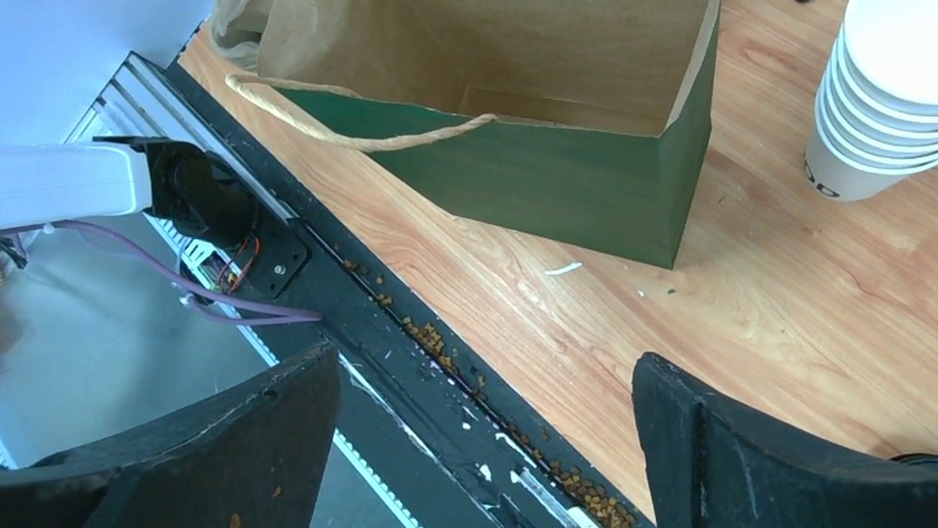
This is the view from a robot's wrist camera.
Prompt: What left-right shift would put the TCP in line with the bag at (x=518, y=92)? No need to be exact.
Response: right 14 millimeters

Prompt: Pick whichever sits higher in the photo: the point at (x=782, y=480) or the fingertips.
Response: the fingertips

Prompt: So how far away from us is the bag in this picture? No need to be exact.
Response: 476 millimeters

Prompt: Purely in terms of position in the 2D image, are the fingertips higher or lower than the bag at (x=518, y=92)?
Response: lower

